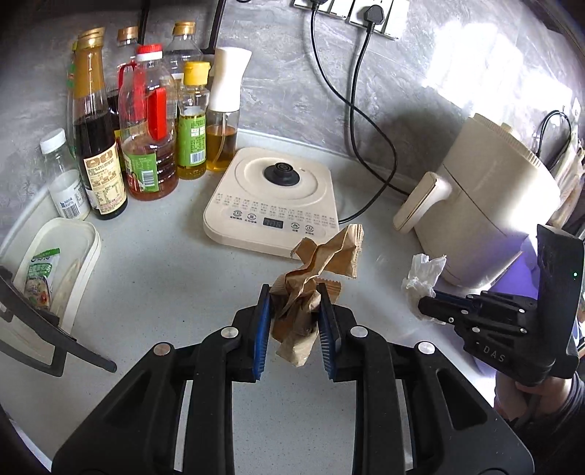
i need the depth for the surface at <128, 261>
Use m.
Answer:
0.210
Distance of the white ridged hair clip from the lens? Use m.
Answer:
Not visible
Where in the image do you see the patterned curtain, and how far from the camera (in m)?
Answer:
Patterned curtain not visible
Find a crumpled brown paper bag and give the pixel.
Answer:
<322, 259>
